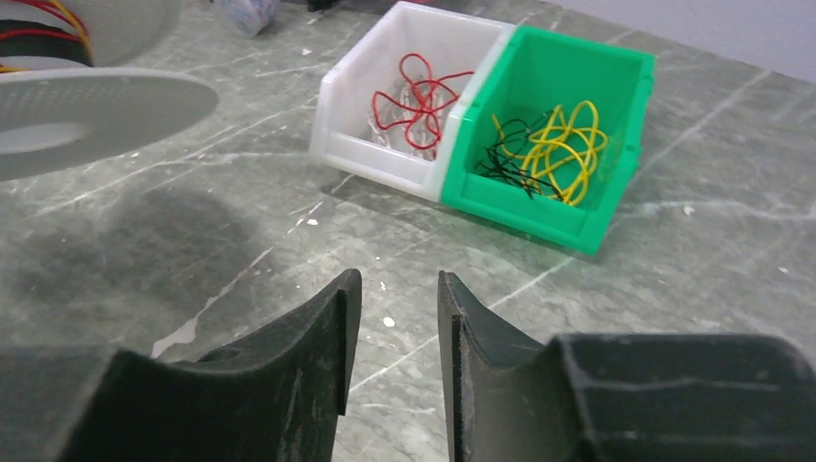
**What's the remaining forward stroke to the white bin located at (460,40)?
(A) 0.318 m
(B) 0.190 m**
A

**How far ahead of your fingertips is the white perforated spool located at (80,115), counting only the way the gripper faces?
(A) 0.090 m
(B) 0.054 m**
A

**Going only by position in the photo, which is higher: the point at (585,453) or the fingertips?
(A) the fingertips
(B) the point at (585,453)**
A

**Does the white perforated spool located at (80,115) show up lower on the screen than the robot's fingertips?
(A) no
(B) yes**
A

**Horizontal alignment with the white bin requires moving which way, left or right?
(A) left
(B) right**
B

